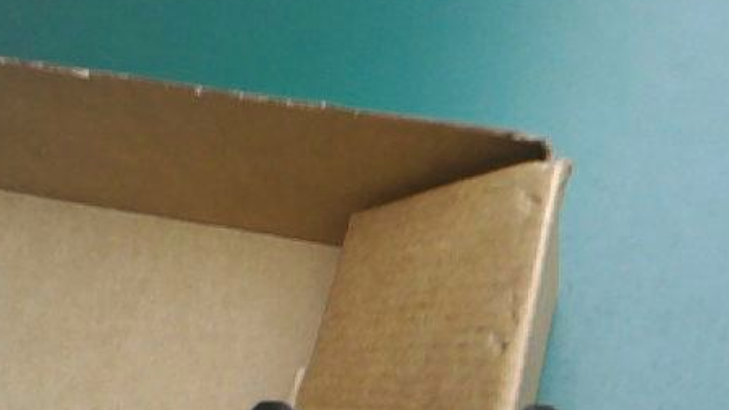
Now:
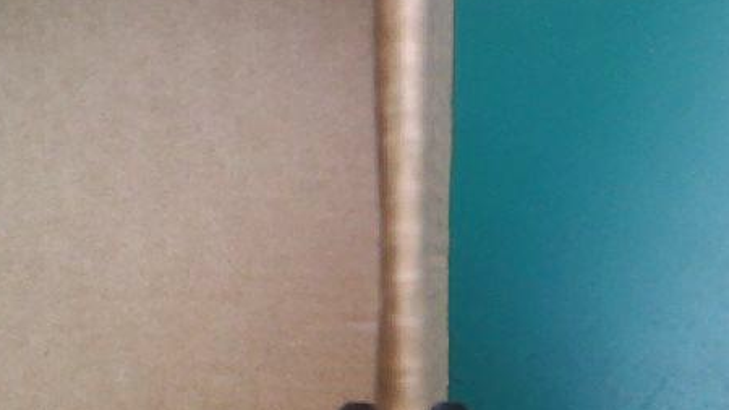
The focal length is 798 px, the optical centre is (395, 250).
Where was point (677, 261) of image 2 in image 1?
hidden
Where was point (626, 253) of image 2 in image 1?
hidden
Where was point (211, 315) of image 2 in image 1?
out of view
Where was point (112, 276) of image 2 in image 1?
out of view
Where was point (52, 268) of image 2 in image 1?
out of view
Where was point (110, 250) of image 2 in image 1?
out of view
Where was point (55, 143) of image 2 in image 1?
out of view
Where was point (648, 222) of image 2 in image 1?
hidden
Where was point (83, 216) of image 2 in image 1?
out of view
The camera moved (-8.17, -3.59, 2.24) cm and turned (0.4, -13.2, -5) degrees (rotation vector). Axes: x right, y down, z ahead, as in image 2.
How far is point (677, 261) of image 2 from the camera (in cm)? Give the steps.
Match in image 1: hidden, so can't triangulate
Depth ≈ 33.3 cm
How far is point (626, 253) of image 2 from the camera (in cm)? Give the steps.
Match in image 1: hidden, so can't triangulate
Depth ≈ 34.2 cm
